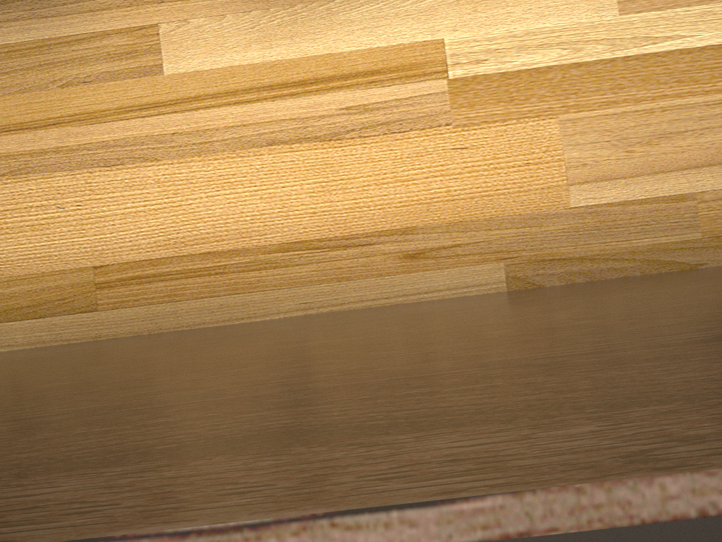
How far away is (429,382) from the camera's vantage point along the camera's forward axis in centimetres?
50

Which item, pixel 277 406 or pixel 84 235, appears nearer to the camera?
pixel 277 406

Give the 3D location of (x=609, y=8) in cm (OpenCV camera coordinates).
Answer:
(50, -47, 124)

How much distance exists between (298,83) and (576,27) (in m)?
0.57

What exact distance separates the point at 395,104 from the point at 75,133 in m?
0.65

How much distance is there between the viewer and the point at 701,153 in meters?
1.24

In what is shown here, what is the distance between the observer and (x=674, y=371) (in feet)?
1.45

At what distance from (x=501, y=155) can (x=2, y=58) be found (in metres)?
1.03

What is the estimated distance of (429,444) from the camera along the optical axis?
0.35m

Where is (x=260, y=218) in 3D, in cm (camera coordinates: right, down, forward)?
(-20, -5, 126)

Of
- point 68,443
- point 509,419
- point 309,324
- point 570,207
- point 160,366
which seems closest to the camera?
point 509,419

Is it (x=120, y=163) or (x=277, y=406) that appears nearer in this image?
(x=277, y=406)

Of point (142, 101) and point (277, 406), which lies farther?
point (142, 101)

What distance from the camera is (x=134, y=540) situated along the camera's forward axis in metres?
0.27

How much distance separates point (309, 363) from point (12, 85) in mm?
1004

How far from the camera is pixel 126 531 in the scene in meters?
0.28

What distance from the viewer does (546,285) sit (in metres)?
1.24

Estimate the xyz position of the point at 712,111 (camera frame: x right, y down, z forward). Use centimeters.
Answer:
(70, -26, 124)

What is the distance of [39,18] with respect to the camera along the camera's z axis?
1.28 metres

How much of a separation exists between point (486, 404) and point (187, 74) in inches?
41.7

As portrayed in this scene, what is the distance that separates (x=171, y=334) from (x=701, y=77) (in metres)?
1.15

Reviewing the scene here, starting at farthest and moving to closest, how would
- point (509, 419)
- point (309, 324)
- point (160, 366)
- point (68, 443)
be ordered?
point (309, 324) → point (160, 366) → point (68, 443) → point (509, 419)

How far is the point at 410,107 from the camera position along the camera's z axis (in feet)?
4.11
